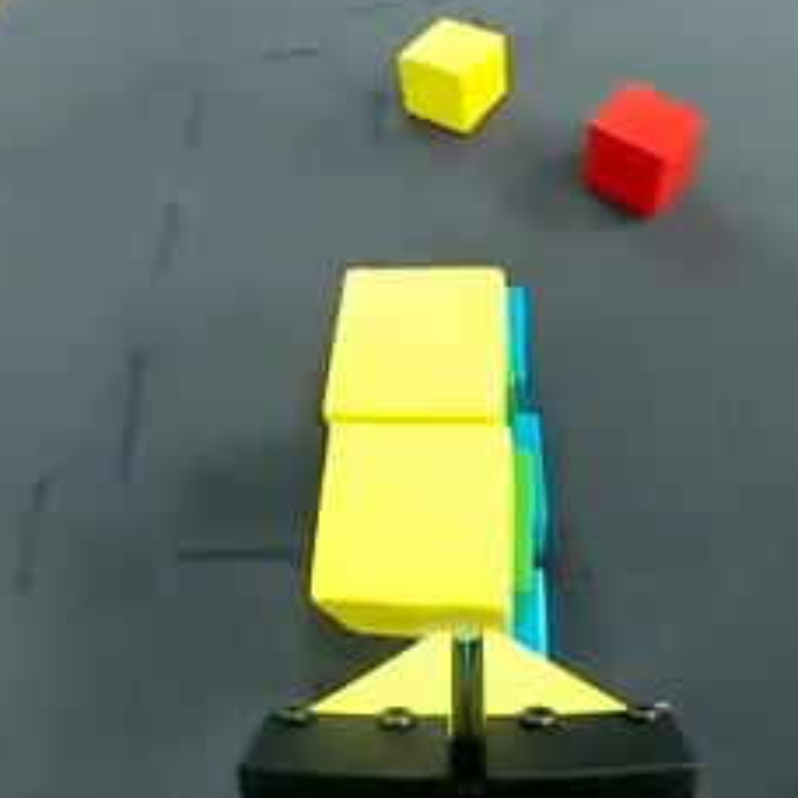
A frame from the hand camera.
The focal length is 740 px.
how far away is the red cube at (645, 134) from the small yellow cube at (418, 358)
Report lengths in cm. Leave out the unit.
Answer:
15.1
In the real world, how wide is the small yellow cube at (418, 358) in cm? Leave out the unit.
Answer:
3.0
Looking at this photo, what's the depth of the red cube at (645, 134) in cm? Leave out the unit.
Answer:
23.7
